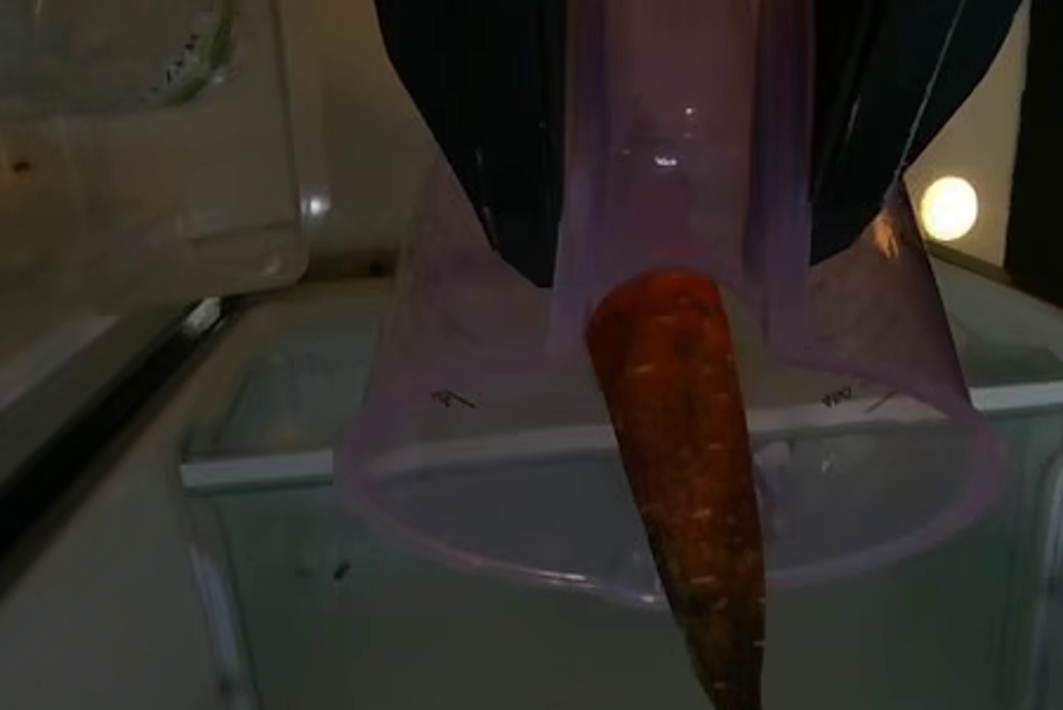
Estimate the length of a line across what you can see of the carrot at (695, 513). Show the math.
Real span ≈ 1.3 cm
Opposite edges: (644, 527), (755, 497)
Span in pixels = √((755 - 644)² + (527 - 497)²) = 115 px
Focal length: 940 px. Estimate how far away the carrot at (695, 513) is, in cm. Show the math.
Distance = focal length × real span / span in pixels = 940 × 1.3 / 115 = 10.6 cm
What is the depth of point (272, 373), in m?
0.544
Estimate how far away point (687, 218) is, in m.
0.095
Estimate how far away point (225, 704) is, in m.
0.450
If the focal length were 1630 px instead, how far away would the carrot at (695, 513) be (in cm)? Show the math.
Distance = focal length × real span / span in pixels = 1630 × 1.3 / 115 = 18.4 cm
